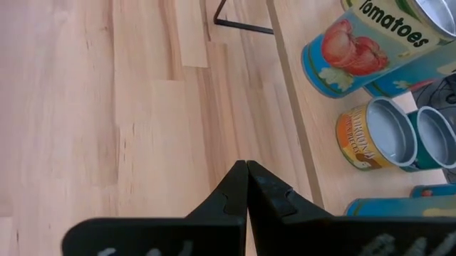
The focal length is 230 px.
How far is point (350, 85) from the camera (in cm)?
21.5
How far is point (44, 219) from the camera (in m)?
0.231
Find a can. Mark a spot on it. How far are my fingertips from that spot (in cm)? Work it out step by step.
Where the fingertips would meet: at (249, 169), depth ≈ 10.9 cm
Can: at (375, 135), depth ≈ 19.6 cm
Forward = object depth − fingertip depth = 19.6 − 10.9 = 8.7 cm
Right of the fingertips ≈ 11.6 cm
Down from the fingertips ≈ -1.4 cm
Total distance = √(forward² + right² + down²) = √(8.7² + 11.6² + (-1.4)²) = 14.6 cm
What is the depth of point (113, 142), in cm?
27.7
